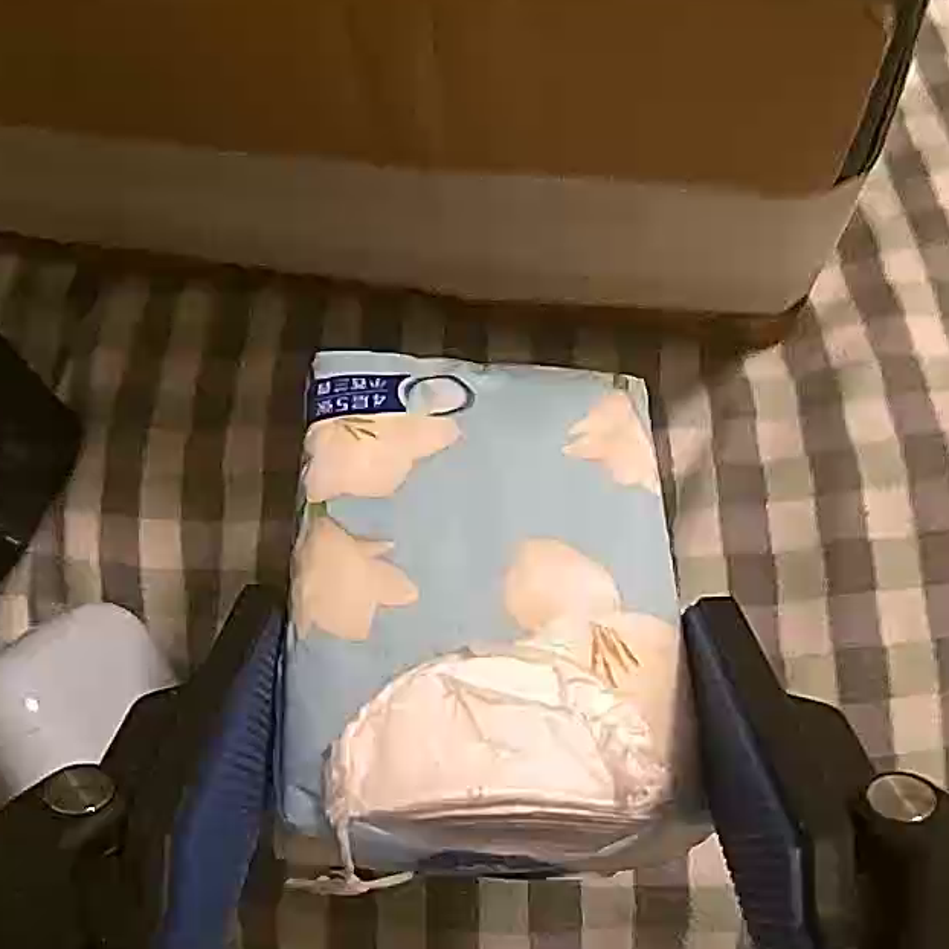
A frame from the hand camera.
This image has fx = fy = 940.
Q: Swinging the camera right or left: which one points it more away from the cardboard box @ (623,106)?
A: left
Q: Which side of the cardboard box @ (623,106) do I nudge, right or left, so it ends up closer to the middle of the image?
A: right
